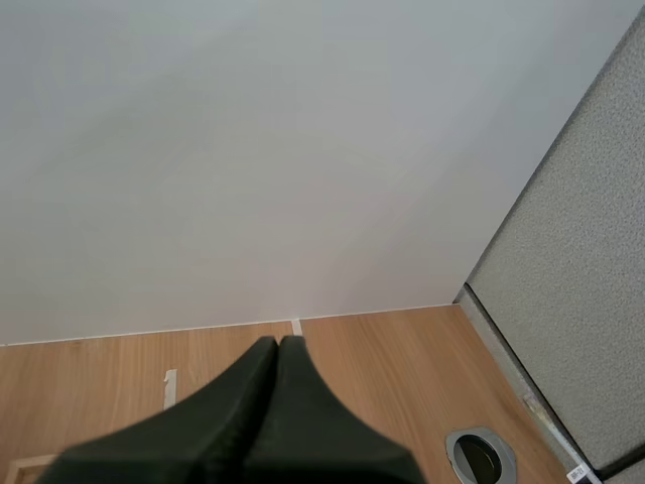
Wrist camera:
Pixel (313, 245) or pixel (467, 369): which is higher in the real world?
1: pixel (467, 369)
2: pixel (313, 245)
2
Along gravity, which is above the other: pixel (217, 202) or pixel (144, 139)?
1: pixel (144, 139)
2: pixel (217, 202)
1
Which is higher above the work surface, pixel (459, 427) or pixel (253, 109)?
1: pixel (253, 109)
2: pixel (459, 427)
1
